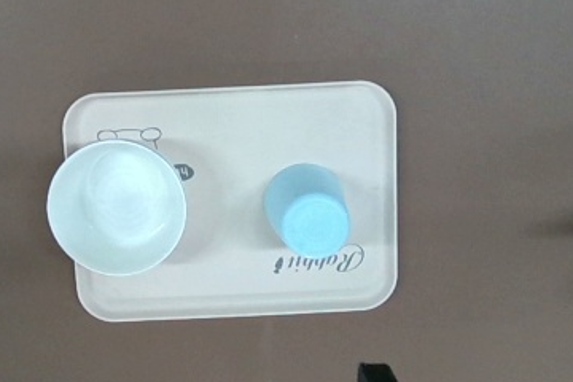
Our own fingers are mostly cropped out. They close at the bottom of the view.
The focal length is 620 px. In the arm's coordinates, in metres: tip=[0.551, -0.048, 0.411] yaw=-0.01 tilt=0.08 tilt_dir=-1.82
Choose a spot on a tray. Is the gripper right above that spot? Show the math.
Tray: pixel (228, 113)
Where the gripper would land: (214, 135)
Error right in the image ~ 0.013 m
Error up in the image ~ 0.020 m
Image right, in the arm's axes = (cos(yaw), sin(yaw)) = (cos(-0.01), sin(-0.01)) = (1.000, -0.010)
Image up, in the arm's axes = (-sin(yaw), cos(yaw)) = (0.010, 1.000)
Move = error right * image right + error up * image up = 0.013 * (1.000, -0.010) + 0.020 * (0.010, 1.000) = (0.013, 0.020) m
Goal = tip + move = (0.551, -0.048) + (0.013, 0.020) = (0.564, -0.028) m
Distance to move = sqrt(0.013**2 + 0.020**2) = 0.024 m
Lined up (within 0.02 m)? 0.024 >= 0.02, so no
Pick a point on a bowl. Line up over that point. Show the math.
Bowl: pixel (116, 209)
Where the gripper would land: (214, 135)
Error right in the image ~ -0.090 m
Error up in the image ~ -0.065 m
Image right, in the arm's axes = (cos(yaw), sin(yaw)) = (cos(-0.01), sin(-0.01)) = (1.000, -0.010)
Image up, in the arm's axes = (-sin(yaw), cos(yaw)) = (0.010, 1.000)
Move = error right * image right + error up * image up = -0.090 * (1.000, -0.010) + (-0.065) * (0.010, 1.000) = (-0.091, -0.064) m
Goal = tip + move = (0.551, -0.048) + (-0.091, -0.064) = (0.460, -0.112) m
Distance to move = sqrt((-0.091)**2 + (-0.064)**2) = 0.111 m
Already lined up (within 0.02 m)? 0.111 >= 0.02, so no
